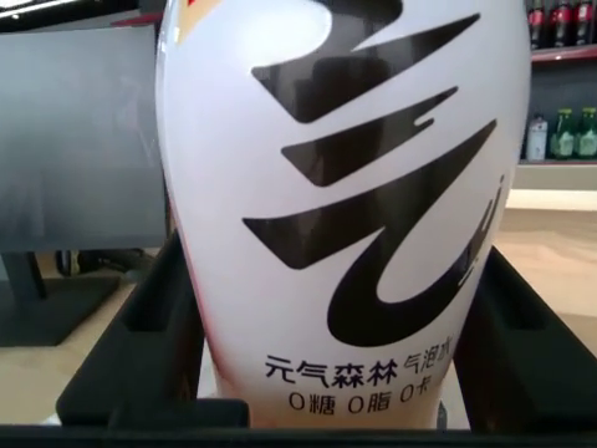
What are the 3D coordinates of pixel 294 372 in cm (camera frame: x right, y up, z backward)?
(-0.1, -2.7, -7.6)

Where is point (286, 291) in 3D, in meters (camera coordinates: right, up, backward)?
(-0.002, -0.011, -0.068)

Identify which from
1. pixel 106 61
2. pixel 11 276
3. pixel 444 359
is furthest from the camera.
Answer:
pixel 11 276

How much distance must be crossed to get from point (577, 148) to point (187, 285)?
1917 millimetres

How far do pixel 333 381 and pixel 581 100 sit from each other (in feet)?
6.616

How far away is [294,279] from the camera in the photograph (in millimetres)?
66

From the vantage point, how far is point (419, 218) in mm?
62

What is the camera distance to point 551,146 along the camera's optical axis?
167.2 centimetres

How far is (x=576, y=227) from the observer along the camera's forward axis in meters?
0.471

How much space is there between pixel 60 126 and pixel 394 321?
1.876 feet

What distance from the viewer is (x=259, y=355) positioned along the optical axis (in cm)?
7.7

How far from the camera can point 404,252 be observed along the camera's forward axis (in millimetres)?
65

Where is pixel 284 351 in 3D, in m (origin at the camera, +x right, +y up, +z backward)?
(-0.002, -0.023, -0.074)

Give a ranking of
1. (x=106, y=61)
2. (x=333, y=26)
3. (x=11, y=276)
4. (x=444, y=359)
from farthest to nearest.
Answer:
(x=11, y=276)
(x=106, y=61)
(x=444, y=359)
(x=333, y=26)

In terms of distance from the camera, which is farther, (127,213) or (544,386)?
(127,213)

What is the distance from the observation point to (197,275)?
0.078 m

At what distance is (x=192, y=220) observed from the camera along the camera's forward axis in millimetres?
70

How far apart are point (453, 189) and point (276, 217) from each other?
2.7 cm

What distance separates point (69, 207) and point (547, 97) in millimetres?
1831

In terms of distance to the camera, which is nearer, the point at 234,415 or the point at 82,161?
the point at 234,415

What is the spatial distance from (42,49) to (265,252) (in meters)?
0.592

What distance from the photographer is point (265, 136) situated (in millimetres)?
56
